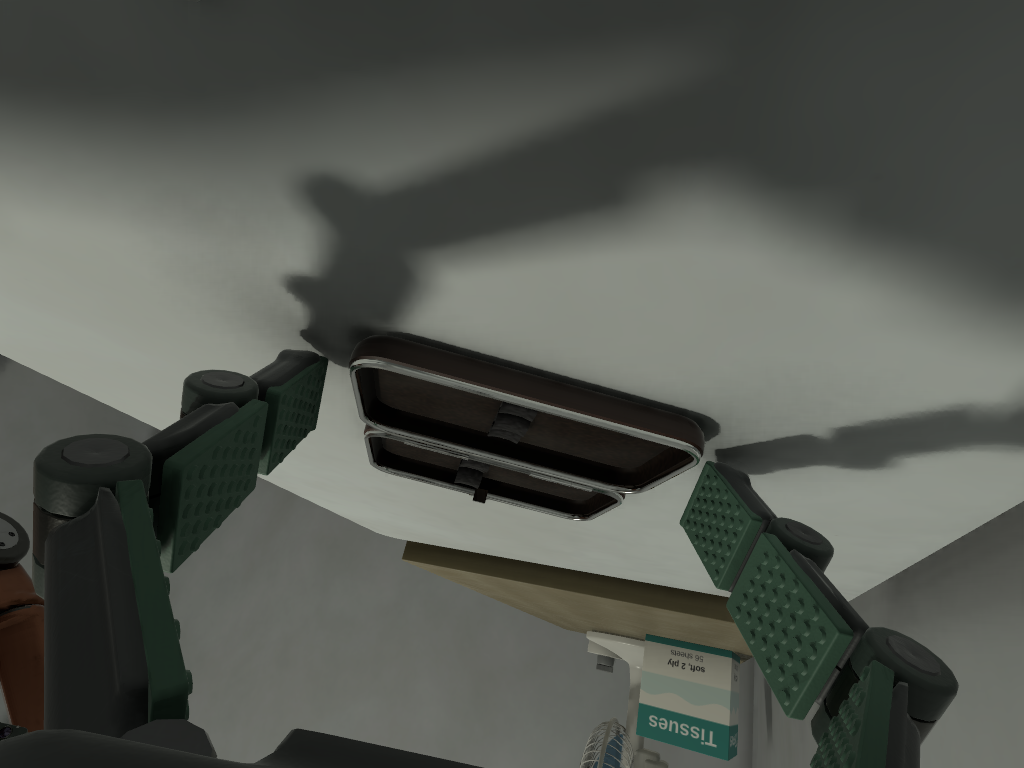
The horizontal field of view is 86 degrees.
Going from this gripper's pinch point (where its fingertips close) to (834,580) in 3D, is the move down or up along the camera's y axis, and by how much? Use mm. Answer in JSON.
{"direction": "down", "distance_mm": 90}

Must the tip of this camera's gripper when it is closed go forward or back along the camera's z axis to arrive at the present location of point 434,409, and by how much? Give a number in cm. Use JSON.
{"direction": "forward", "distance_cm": 2.3}

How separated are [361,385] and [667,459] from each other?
101 millimetres

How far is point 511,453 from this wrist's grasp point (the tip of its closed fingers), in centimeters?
3.5

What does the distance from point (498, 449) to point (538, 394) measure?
58 millimetres

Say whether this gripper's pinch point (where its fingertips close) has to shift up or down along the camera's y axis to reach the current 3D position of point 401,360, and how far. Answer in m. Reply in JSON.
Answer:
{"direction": "up", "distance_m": 0.028}

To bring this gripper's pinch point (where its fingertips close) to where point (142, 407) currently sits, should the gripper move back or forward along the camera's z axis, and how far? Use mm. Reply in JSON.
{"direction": "forward", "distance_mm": 118}

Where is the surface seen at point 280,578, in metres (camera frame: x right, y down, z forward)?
(-0.789, 0.663, 1.877)

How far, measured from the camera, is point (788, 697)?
0.115 metres

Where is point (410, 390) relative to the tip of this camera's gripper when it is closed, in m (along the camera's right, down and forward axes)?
(-0.033, -0.019, 0.012)

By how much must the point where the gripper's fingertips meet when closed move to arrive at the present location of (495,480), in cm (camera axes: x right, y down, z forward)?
(-0.8, 2.5, 9.3)

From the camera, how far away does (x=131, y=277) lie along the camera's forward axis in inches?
6.09

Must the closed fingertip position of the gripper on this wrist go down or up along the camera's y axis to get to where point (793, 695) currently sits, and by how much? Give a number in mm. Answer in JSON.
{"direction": "down", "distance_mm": 43}

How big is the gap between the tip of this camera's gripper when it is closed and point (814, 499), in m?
0.116

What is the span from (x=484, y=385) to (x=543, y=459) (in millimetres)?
65

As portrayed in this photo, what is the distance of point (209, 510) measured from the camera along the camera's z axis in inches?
4.40

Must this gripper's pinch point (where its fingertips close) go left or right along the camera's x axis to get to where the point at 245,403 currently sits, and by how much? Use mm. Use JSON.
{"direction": "left", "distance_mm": 62}

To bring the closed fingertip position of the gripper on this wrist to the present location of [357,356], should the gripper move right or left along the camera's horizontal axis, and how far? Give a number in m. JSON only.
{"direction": "left", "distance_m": 0.042}

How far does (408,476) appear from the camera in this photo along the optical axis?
0.842 ft

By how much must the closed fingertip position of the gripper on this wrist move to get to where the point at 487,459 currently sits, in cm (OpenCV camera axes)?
(-0.9, 0.6, 3.3)
